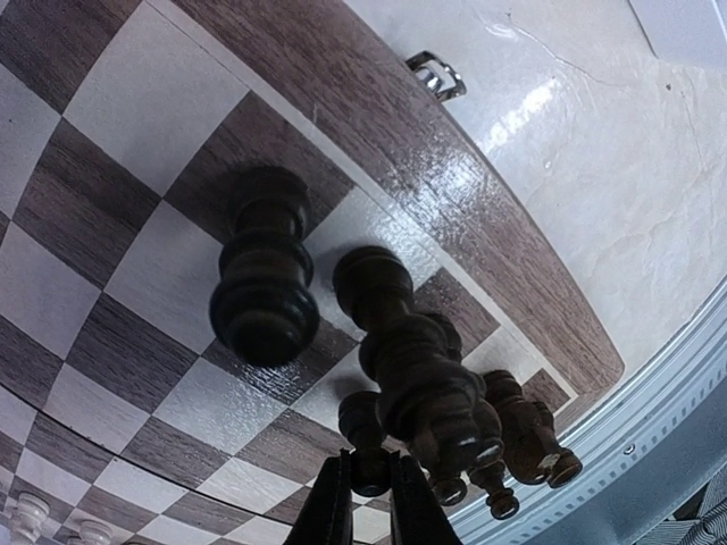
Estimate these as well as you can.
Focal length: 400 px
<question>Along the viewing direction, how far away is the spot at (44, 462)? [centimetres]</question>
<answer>10.7</answer>
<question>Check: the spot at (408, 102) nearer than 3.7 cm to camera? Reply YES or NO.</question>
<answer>NO</answer>
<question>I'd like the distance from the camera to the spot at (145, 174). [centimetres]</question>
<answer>7.5</answer>
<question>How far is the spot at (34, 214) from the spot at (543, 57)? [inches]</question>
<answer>5.7</answer>
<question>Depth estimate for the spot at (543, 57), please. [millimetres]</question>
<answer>102</answer>
